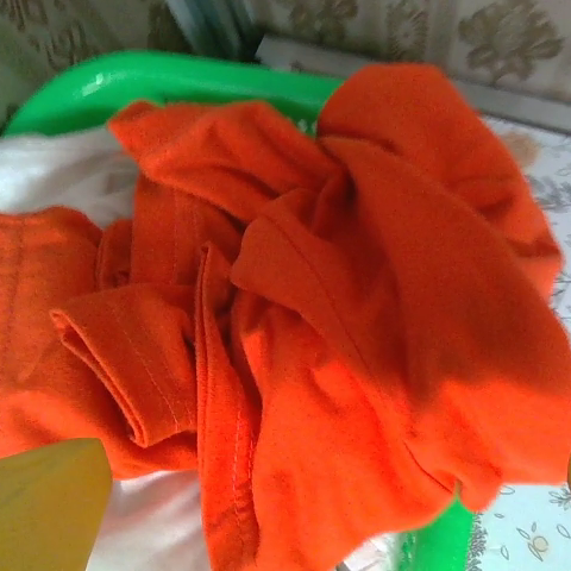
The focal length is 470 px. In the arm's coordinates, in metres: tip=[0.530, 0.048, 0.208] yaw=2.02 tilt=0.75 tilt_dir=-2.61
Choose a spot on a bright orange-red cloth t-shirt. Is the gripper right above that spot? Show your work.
Bright orange-red cloth t-shirt: pixel (336, 309)
Spot straight below the gripper: (351, 446)
Error right in the picture ~ -0.003 m
Error up in the picture ~ 0.040 m
Picture right, in the arm's axes = (cos(yaw), sin(yaw)) = (cos(2.02), sin(2.02)) = (-0.434, 0.901)
Picture up, in the arm's axes = (-sin(yaw), cos(yaw)) = (-0.901, -0.434)
Move = error right * picture right + error up * picture up = -0.003 * (-0.434, 0.901) + 0.040 * (-0.901, -0.434) = (-0.035, -0.020) m
Goal = tip + move = (0.530, 0.048) + (-0.035, -0.020) = (0.495, 0.028) m
Length of the move = sqrt((-0.035)**2 + (-0.020)**2) = 0.040 m
Lined up (within 0.02 m)? 0.040 >= 0.02, so no
